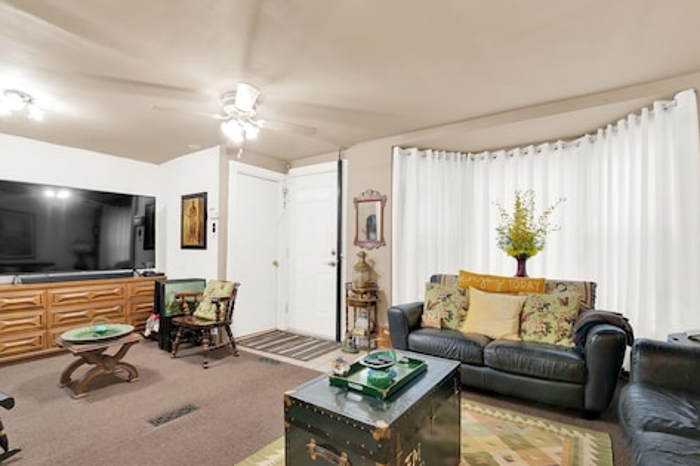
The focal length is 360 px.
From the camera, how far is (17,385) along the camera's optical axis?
8.55 ft

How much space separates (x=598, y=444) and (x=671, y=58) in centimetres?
251

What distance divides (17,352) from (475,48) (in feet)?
15.9

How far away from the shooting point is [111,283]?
156 inches

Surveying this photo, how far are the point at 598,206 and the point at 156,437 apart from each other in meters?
4.06

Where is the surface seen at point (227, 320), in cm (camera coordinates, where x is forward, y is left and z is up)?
(361, 133, -94)

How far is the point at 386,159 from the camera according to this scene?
4273 mm

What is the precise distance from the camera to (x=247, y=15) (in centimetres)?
196

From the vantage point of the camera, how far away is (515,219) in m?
3.49

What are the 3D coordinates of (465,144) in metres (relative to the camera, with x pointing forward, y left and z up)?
(4.10, -1.21, 0.94)

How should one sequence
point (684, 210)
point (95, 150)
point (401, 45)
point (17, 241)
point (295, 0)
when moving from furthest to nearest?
point (95, 150) > point (17, 241) > point (684, 210) > point (401, 45) > point (295, 0)

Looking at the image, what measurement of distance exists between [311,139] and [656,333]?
3.56m

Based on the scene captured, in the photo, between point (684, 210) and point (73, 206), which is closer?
point (684, 210)

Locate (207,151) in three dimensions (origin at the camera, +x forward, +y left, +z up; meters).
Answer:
(4.39, 1.82, 1.00)

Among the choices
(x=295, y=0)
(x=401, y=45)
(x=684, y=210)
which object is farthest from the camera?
(x=684, y=210)

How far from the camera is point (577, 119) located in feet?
11.1

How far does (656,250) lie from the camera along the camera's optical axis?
2983mm

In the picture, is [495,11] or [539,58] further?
[539,58]

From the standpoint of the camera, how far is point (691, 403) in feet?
5.68

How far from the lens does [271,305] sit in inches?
194

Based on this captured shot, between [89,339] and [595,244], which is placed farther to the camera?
[595,244]

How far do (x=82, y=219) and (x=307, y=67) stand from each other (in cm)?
335

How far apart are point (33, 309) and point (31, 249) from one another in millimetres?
671
